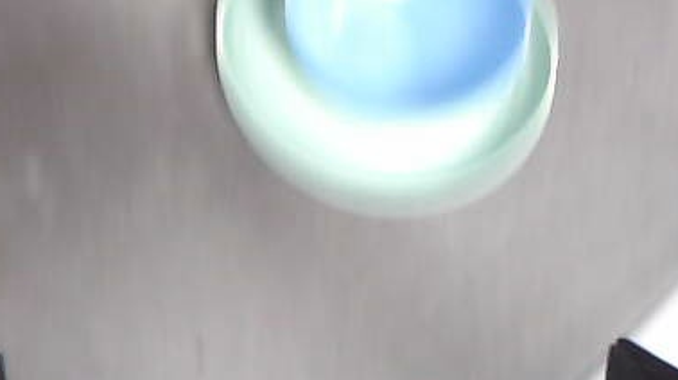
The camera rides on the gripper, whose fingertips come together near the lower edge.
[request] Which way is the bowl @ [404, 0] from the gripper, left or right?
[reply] From what I can see, right.
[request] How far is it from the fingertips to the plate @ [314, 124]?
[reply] 34.6 cm from the fingertips.
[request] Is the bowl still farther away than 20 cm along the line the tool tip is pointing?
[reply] yep
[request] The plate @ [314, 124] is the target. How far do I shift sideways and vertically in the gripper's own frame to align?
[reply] Go 0.2 cm to the right and 6.7 cm down.
